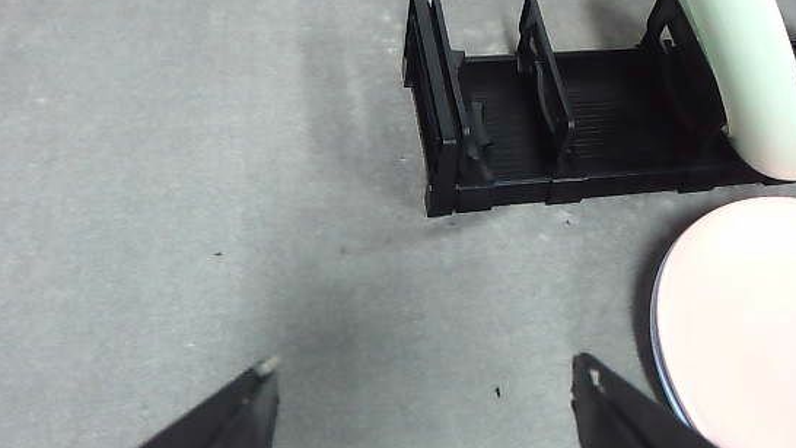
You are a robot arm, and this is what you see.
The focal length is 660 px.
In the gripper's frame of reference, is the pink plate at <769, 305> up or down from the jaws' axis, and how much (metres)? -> down by 0.119 metres
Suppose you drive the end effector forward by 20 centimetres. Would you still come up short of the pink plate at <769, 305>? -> yes
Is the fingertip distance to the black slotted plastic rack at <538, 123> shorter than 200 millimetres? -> no
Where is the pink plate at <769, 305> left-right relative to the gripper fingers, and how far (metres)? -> right by 0.205 metres
